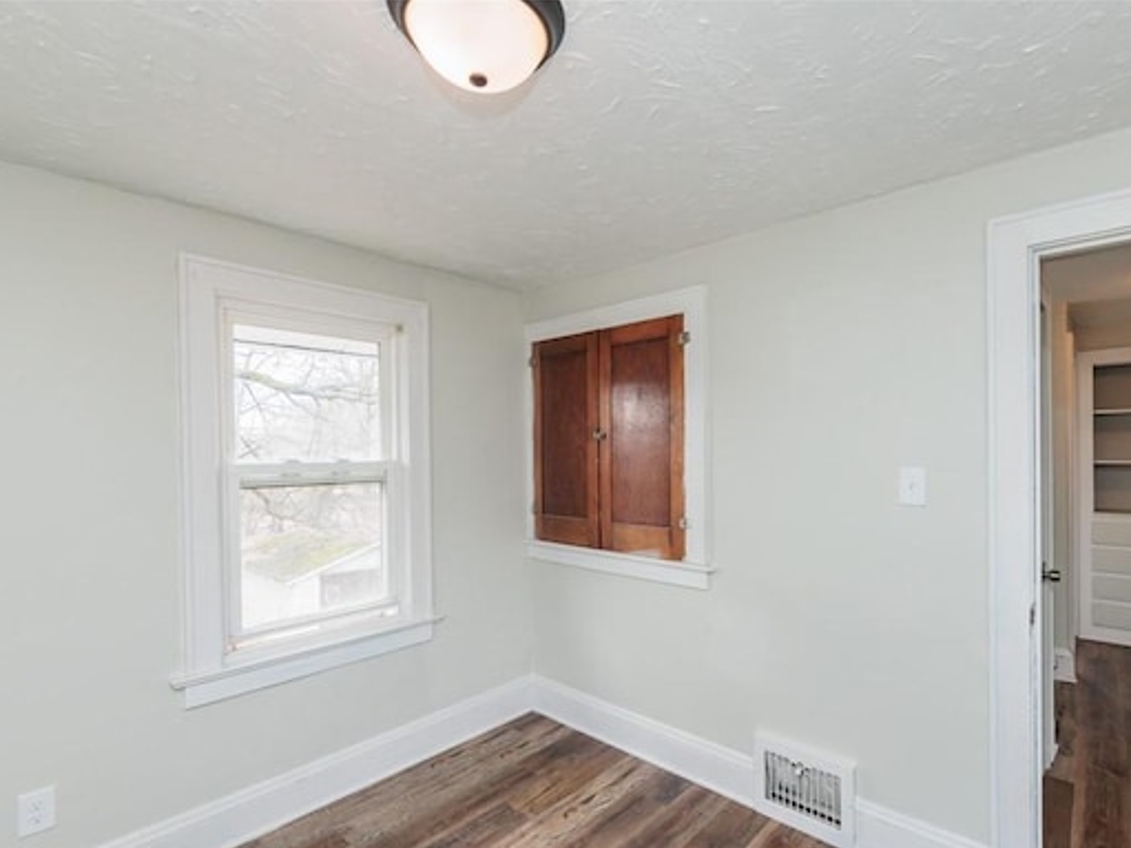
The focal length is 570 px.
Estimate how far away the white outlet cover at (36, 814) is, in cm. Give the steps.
Edges: (36, 789), (36, 834)
Actual span ≈ 13.5 cm
Span in the image = 834 - 789 = 45 px
Distance from the camera = focal length × actual span / span in the image = 570 × 13.5 / 45 = 171.0 cm
